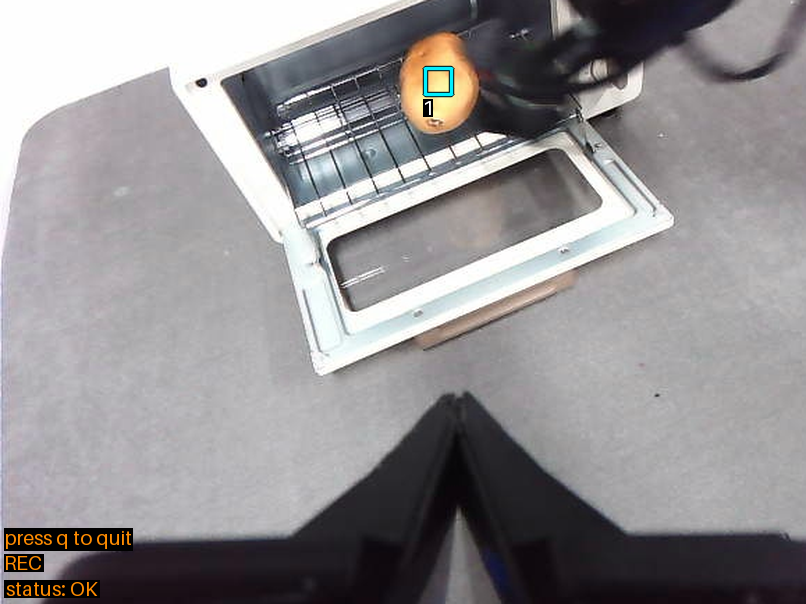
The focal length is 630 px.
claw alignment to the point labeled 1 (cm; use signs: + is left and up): (+1.4, +4.9)
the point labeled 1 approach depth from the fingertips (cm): 39.9
